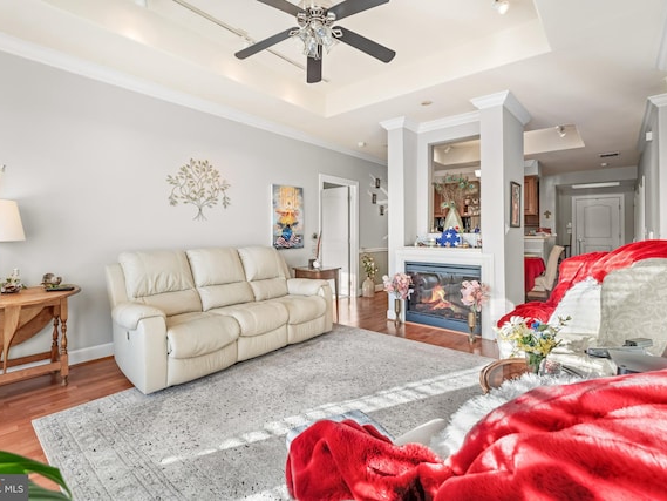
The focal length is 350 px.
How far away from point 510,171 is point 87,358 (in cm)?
471

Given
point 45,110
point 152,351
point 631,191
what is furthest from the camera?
point 631,191

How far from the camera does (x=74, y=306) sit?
304cm

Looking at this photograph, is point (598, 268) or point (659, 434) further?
point (598, 268)

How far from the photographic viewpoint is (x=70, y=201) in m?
3.02

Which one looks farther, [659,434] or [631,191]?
[631,191]

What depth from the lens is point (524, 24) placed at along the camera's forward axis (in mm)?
3030

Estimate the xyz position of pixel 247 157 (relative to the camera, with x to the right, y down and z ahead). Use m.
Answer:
(-1.09, -1.17, 4.44)

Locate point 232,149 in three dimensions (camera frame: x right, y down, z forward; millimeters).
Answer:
(-1233, -1225, 4274)

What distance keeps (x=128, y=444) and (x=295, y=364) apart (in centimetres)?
141

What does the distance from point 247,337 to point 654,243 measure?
9.76 feet

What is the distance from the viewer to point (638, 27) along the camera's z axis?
2633 millimetres

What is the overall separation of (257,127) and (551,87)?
3291 mm

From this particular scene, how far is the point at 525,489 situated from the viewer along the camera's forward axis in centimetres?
45

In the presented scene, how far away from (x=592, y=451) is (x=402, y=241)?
14.1 feet

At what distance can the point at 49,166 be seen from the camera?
289cm

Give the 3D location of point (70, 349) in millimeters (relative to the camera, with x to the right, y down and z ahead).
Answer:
(-2294, 859, 3019)

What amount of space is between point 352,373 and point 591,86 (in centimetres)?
364

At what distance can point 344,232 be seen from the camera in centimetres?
629

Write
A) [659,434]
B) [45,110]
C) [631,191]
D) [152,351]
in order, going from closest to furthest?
[659,434], [152,351], [45,110], [631,191]

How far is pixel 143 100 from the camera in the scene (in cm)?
346

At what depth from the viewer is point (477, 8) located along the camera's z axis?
2.85 meters
